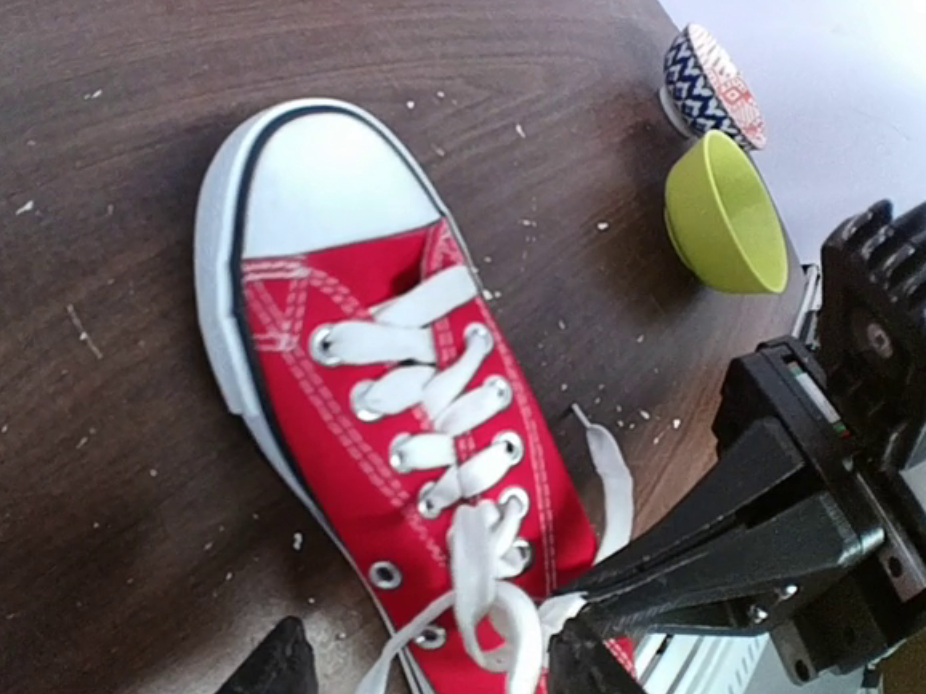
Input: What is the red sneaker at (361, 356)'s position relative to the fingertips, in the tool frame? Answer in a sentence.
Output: The hand-frame displacement from the fingertips to the red sneaker is 1.7cm left, 3.6cm up and 5.4cm forward.
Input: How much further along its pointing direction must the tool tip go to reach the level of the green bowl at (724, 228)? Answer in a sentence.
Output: Along the gripper's pointing direction, the green bowl at (724, 228) lies ahead of the fingertips by 21.2cm.
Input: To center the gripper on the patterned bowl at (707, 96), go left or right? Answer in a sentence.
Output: The patterned bowl at (707, 96) is positioned to the gripper's right.
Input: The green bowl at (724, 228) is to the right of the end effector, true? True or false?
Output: true
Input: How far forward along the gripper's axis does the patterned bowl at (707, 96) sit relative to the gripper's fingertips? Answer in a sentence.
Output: The approach-axis offset between the TCP and the patterned bowl at (707, 96) is 30.6cm.
